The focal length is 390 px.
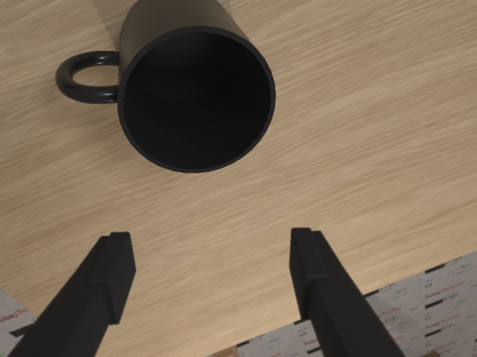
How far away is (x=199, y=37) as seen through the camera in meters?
0.290

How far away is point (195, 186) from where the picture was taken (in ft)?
1.234

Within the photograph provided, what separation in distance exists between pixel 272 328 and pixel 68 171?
1.240 feet

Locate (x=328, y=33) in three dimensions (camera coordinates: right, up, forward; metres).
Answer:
(0.073, 0.118, 0.315)

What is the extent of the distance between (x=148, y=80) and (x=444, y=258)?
48.4 centimetres

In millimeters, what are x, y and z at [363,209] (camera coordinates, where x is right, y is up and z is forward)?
(146, -36, 452)

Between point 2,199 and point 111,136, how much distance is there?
115 millimetres

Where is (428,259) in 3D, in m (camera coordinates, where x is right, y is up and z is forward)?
(0.268, -0.115, 0.546)

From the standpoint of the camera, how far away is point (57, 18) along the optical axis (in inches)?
10.41

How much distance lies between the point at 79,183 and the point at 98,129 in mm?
60

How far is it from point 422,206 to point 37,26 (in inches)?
17.39

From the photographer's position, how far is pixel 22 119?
0.300 m

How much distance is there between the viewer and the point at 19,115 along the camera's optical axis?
297 mm

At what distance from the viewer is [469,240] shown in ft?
1.774

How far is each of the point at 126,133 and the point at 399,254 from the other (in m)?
0.435

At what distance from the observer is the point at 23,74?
0.920 feet

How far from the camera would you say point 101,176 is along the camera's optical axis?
13.61 inches

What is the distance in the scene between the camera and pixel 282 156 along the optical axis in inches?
14.93
